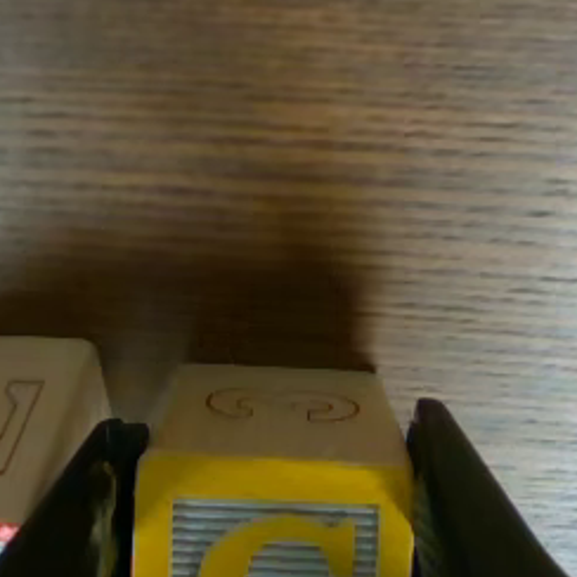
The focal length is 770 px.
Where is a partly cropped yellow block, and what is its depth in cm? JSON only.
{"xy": [277, 462], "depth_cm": 8.2}
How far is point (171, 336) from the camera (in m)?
0.110
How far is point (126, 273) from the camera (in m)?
0.105
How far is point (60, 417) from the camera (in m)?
0.100
